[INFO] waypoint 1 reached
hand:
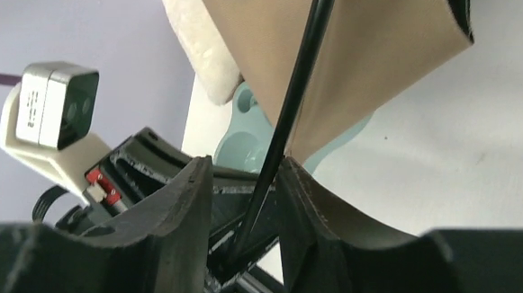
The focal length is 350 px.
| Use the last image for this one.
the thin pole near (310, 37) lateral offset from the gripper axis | 1 inch right |
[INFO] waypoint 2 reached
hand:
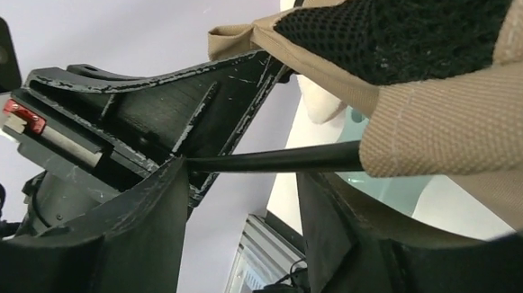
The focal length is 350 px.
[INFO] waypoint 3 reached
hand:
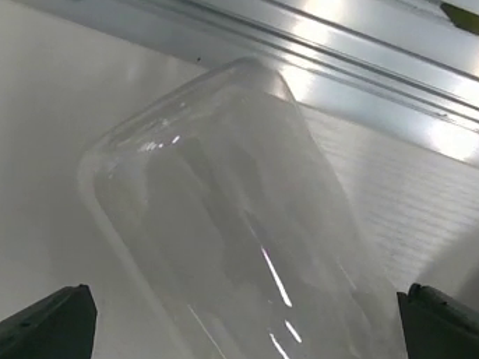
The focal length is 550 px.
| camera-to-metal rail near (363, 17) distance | 8 inches |
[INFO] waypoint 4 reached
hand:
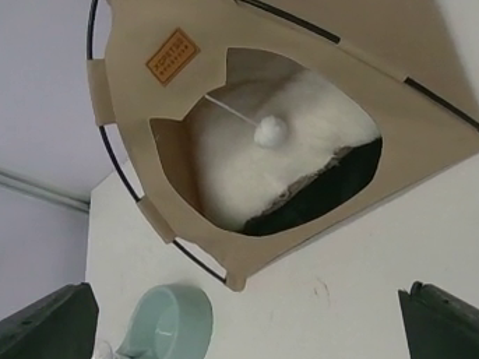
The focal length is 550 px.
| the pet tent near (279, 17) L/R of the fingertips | right |
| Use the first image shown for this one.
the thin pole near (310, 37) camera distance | 5 inches |
